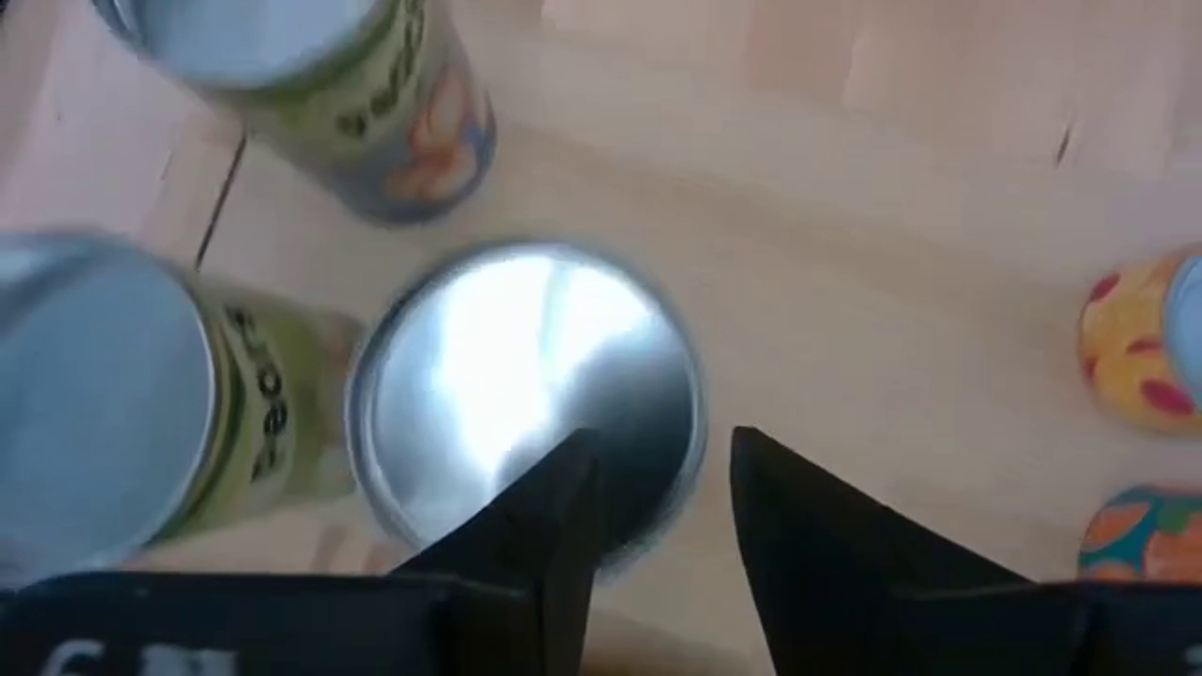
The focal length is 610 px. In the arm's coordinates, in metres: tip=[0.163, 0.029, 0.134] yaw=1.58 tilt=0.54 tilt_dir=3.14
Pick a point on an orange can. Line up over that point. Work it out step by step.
Orange can: at (1140, 316)
Spot straight below the gripper: (635, 455)
Error right in the picture ≈ 0.155 m
Error up in the picture ≈ 0.041 m
Picture right, in the arm's axes = (cos(yaw), sin(yaw)) = (cos(1.58), sin(1.58)) = (-0.009, 1.000)
Picture up, in the arm's axes = (-sin(yaw), cos(yaw)) = (-1.000, -0.009)
Move = error right × picture right + error up × picture up = 0.155 × (-0.009, 1.000) + 0.041 × (-1.000, -0.009) = (-0.042, 0.155) m
New position = tip + move = (0.163, 0.029) + (-0.042, 0.155) = (0.121, 0.184) m
Distance to move = √((-0.042)² + 0.155²) = 0.161 m
Lined up before moving (within 0.02 m)? 0.161 ≥ 0.02, so no
